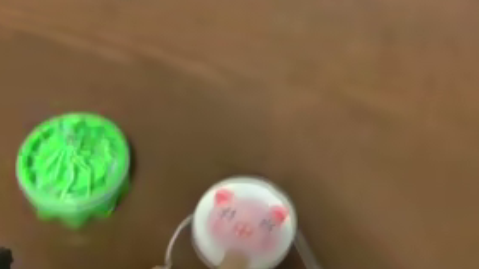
What gripper opening do I need for the green round toy (cm)? Leave out the unit.
=> 4.9
Looking at this photo, what's the depth of the green round toy (cm)? Leave out the unit.
=> 26.2
How far is the green round toy near (x=72, y=155) located from the pig-faced rattle drum near (x=243, y=223) (cm)? Leave out the unit.
=> 8.8
